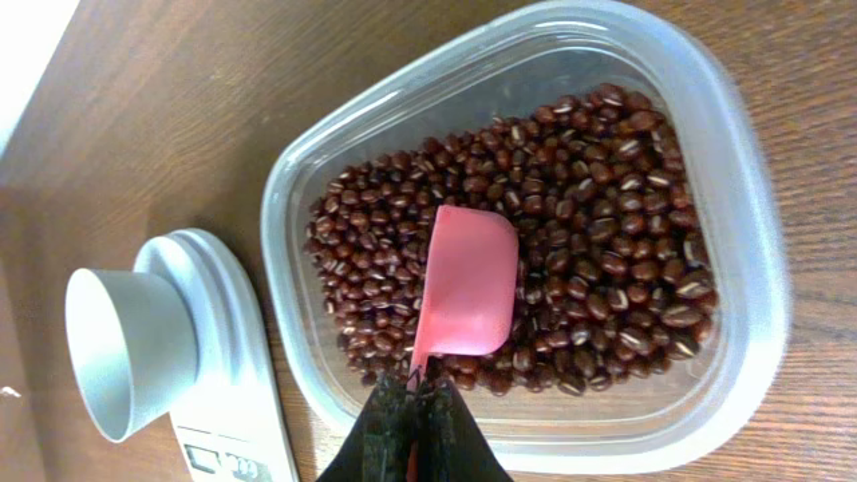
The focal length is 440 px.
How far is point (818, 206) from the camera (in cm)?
13.2
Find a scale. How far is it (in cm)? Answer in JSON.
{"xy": [224, 413], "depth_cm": 32.4}
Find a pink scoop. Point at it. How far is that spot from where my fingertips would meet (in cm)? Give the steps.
Where the fingertips would meet: at (423, 400), depth ≈ 9.5 cm
Pink scoop: at (469, 293), depth ≈ 11.0 cm
Forward = object depth - fingertip depth = 11.0 - 9.5 = 1.5 cm
Right of the fingertips ≈ 1.1 cm
Down from the fingertips ≈ -2.1 cm
Distance = √(forward² + right² + down²) = √(1.5² + 1.1² + (-2.1)²) = 2.8 cm
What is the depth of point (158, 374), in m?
0.273
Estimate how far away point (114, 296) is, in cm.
26.8
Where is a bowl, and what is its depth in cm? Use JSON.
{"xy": [560, 47], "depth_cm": 10.7}
